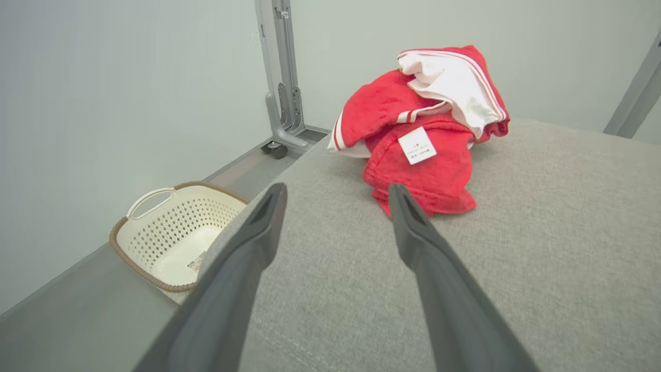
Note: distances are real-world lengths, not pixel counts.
1. Report the point-to-point distance between pixel (562, 22) and pixel (123, 62). No need to be exact.
about 99 centimetres
2. Compute the depth of pixel (60, 209) in camera coordinates. No need to be exact.
about 51 centimetres
3. From where this photo was taken, how far away is pixel (123, 62)? No need to be exact.
about 53 centimetres
4. Quick sanity check: pixel (82, 118) more than 82 centimetres out from the camera?
no
5. Using depth, how far is pixel (135, 42) from pixel (60, 209)? No need to be exact.
about 40 centimetres
6. Depth of pixel (562, 22) from the viewer? No need to be exact.
about 53 centimetres
